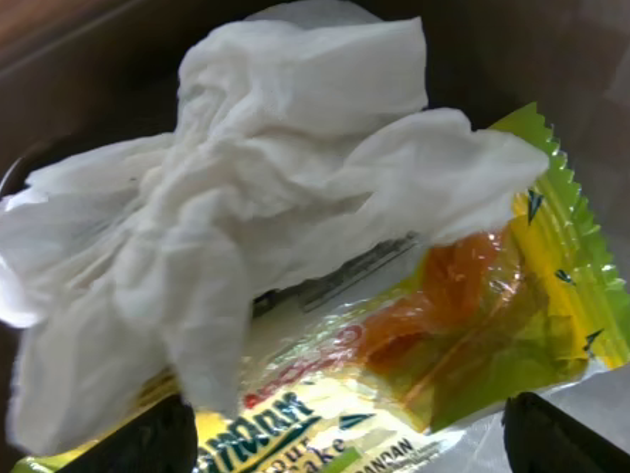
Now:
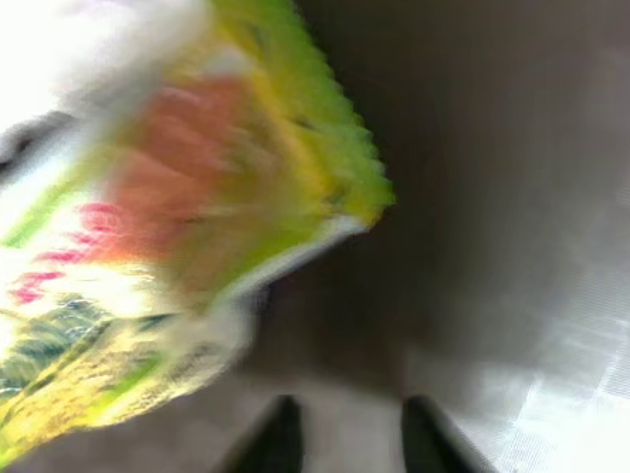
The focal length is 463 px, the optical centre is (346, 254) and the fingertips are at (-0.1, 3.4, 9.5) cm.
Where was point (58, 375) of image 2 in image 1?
[258, 467]
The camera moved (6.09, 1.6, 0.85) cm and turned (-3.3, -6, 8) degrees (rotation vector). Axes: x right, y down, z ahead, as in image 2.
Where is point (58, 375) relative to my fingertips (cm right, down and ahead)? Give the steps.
Match in image 1: (258, 467)
Lens distortion: small
Corrected for the turn = (258, 467) rotated by (3.3, 6, -8) degrees = (336, 440)
Shift in x = 336 - 58 = 278 px
Pixels from centre = 336 - 346 = -10 px
Depth = (focal length × move right - pixels from centre × move ahead) / shift = (463 × 6.09 - (-10) × 0.85) / 278 = (2819.67 - (-8.5)) / 278 = 2828.17 / 278 = 10.2 cm
Right of the camera = (x - centre x) × depth / focal length = (58 - 346) × 10.2 / 463 = -6.3 cm
Down from the camera = (y - centre y) × depth / focal length = (375 - 254) × 10.2 / 463 = 2.7 cm
Offset = (right, down, depth) - fingertips = (-6.3, 2.7, 10.2) - (-0.1, 3.4, 9.5) = (-6.2, -0.7, 0.7) cm
Between the fingers? no
